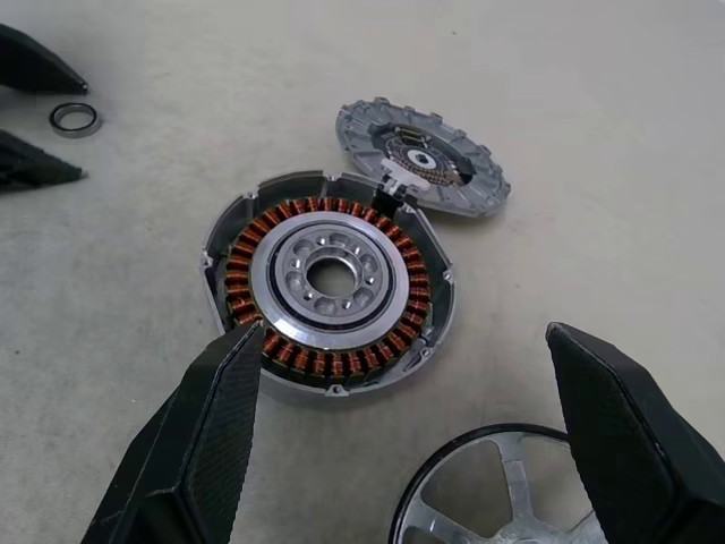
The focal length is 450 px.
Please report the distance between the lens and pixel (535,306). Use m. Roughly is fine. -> The distance from the camera to pixel (535,306) is 0.18 m.
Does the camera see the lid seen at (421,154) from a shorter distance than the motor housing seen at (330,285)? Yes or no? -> no
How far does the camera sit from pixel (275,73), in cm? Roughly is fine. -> From where the picture was taken, pixel (275,73) is about 23 cm away.
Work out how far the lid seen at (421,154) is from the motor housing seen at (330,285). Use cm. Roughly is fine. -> Measured in 3D, the distance from the lid seen at (421,154) to the motor housing seen at (330,285) is 8 cm.
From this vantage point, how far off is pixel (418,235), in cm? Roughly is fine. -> Measured from the camera, pixel (418,235) is 16 cm away.
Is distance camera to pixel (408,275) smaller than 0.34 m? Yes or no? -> yes
